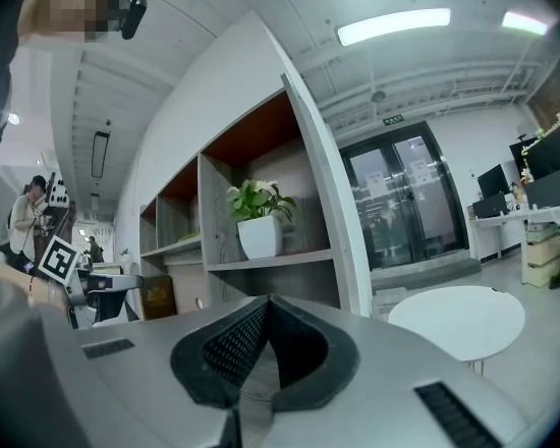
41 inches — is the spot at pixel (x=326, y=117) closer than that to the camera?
no

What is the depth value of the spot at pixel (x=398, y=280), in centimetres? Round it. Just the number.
212

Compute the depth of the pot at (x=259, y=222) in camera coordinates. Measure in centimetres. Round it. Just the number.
25

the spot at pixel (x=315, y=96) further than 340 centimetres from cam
no

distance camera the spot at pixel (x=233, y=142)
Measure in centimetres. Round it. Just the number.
32

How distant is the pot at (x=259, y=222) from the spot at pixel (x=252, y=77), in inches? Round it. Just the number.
25

